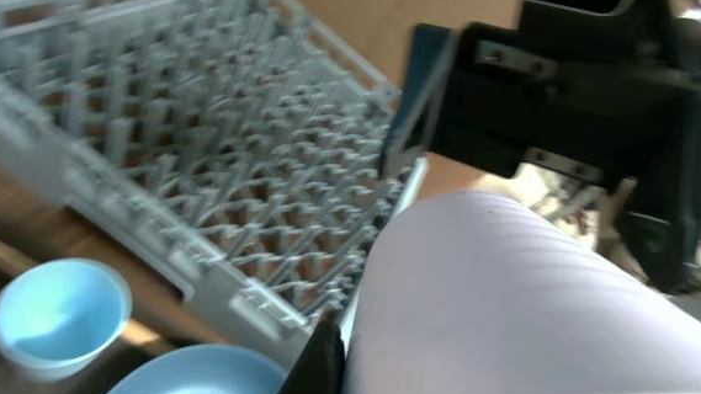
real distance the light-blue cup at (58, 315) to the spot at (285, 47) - 54 cm
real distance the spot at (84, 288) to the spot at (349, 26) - 73 cm
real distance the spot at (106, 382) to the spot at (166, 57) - 42 cm
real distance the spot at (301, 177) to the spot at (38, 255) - 32 cm
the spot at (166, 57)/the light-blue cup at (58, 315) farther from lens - the spot at (166, 57)
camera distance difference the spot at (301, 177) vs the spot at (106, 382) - 24 cm
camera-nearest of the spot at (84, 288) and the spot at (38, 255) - the spot at (84, 288)
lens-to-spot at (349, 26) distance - 85 cm
